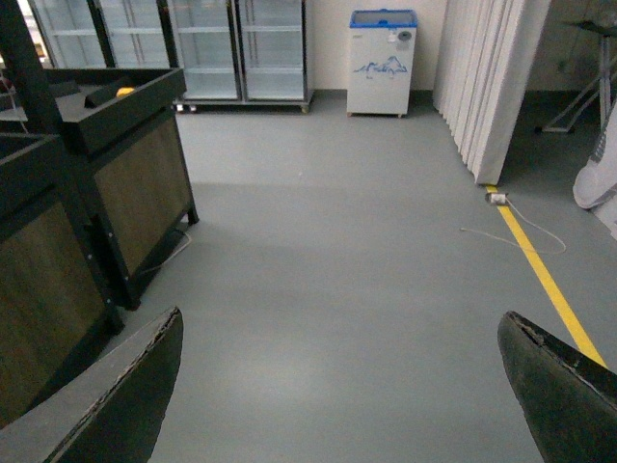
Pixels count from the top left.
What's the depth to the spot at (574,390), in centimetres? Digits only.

7.4

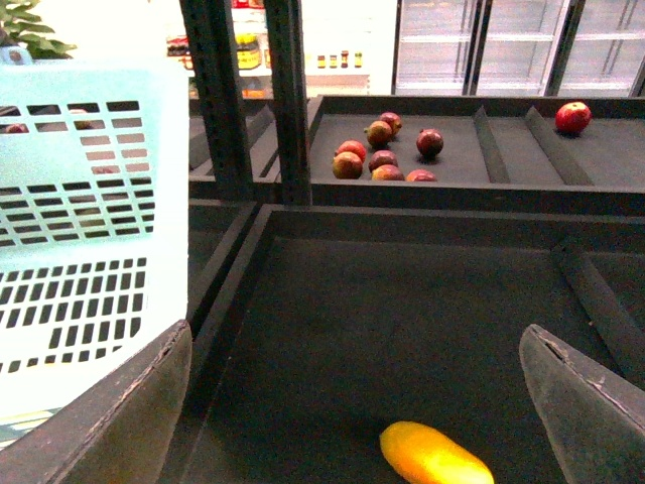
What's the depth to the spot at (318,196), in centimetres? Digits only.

92.2

